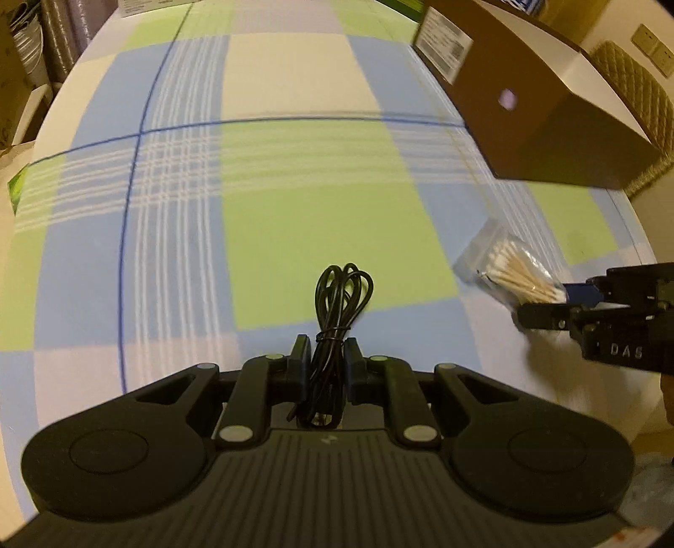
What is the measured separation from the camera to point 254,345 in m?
0.171

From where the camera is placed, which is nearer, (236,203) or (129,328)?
(129,328)

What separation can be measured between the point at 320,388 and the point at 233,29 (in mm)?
407

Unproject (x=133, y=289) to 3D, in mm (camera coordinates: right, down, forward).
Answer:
(-122, 13, 169)

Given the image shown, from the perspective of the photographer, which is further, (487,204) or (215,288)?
(487,204)

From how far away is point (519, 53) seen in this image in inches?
7.32

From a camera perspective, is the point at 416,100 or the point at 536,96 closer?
the point at 536,96

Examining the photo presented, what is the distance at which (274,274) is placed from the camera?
19.1 cm

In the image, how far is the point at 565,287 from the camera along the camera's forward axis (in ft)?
0.642

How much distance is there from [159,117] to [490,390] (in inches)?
11.72

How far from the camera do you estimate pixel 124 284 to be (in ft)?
0.554

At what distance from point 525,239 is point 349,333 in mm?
189

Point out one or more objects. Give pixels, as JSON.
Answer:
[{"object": "coiled black cable", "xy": [337, 312]}]

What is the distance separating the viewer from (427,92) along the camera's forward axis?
0.303 meters

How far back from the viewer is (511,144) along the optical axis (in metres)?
0.233

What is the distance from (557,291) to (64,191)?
0.393 meters

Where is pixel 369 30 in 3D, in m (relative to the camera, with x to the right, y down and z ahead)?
(0.056, -0.334, 0.347)

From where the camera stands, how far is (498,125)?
9.56 inches
